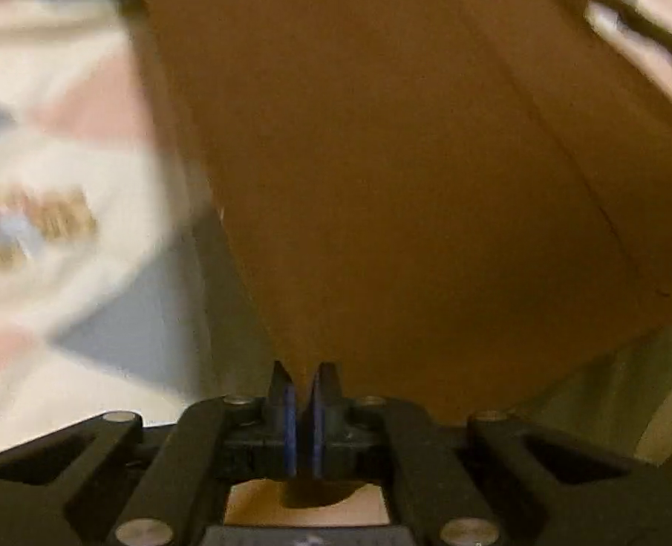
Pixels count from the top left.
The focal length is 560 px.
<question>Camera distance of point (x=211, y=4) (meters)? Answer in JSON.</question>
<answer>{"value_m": 0.305}</answer>
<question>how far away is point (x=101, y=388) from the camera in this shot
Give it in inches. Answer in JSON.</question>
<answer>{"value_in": 9.0}</answer>
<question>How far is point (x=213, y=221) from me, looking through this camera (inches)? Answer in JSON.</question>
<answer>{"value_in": 10.9}</answer>
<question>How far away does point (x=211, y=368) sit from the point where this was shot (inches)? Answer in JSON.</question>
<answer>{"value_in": 9.9}</answer>
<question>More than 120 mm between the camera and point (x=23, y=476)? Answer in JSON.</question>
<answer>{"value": false}</answer>
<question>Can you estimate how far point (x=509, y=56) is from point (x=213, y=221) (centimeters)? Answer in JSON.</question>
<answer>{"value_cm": 24.5}</answer>
